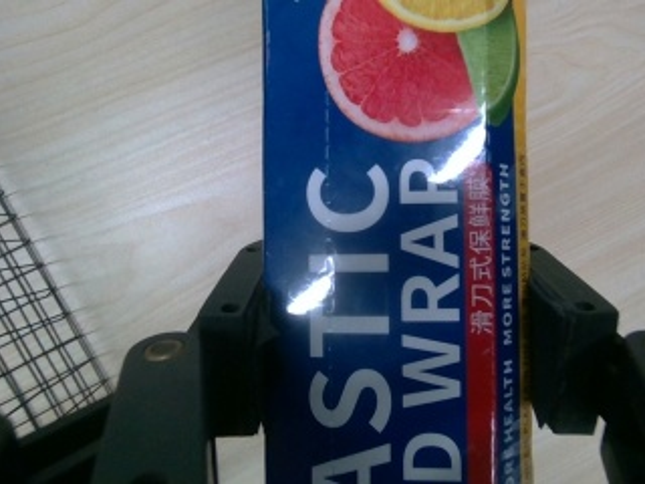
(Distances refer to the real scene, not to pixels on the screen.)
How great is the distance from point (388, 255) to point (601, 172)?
230 millimetres

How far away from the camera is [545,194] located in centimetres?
23.6

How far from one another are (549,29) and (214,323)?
25.3 cm

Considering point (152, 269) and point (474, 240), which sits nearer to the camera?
point (474, 240)

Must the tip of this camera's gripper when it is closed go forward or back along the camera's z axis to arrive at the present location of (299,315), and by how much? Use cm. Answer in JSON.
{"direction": "back", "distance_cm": 4.0}

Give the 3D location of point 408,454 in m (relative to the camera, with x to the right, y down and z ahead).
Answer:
(0.014, 0.033, 0.068)

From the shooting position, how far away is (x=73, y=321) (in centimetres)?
22.0

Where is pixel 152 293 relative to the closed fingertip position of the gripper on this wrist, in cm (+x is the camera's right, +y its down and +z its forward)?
(-10.1, 1.9, 11.0)

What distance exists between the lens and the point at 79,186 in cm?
21.7

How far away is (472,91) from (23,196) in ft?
0.733

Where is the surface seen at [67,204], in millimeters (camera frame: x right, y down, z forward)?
(-123, -18, 217)

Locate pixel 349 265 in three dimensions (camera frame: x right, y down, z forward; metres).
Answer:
(0.004, 0.004, 0.069)

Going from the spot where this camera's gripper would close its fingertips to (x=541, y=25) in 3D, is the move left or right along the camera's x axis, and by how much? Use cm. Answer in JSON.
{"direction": "right", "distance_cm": 10.3}

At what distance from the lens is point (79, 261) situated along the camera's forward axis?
0.219m

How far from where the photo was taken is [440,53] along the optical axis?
6.7cm

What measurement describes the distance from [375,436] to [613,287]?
23.6 cm

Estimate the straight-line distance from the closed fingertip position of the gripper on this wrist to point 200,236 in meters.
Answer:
0.136

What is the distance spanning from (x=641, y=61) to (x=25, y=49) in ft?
1.061

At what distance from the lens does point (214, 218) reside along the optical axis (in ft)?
0.731

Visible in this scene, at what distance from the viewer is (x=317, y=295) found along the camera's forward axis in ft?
0.231

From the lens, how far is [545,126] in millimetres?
234

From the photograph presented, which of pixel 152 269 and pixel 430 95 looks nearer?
pixel 430 95

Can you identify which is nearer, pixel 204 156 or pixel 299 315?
pixel 299 315

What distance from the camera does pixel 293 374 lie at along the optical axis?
0.071 meters
